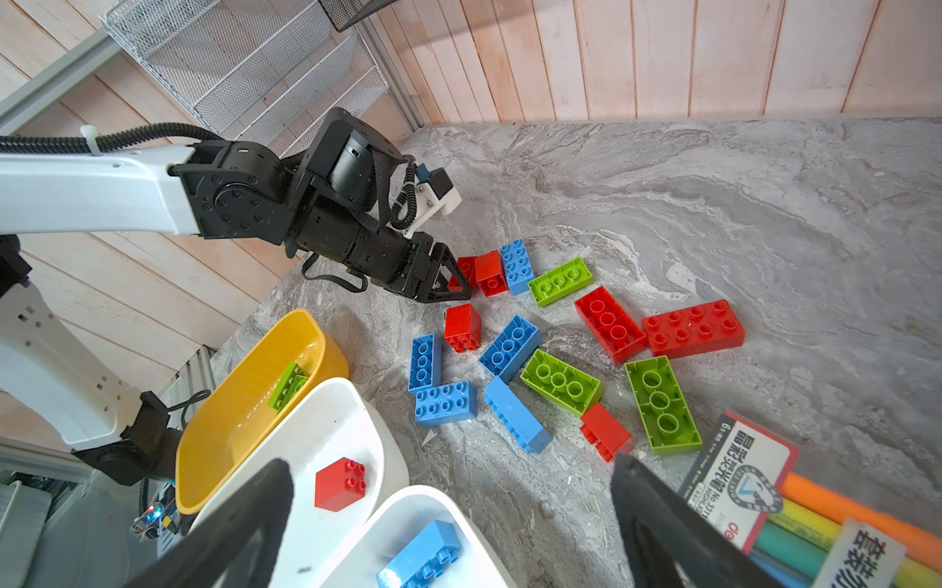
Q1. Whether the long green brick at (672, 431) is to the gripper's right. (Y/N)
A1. Y

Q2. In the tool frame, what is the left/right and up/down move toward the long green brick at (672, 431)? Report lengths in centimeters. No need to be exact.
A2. right 16 cm, then down 11 cm

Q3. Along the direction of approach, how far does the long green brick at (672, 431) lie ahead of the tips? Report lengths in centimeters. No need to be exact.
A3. roughly 10 cm

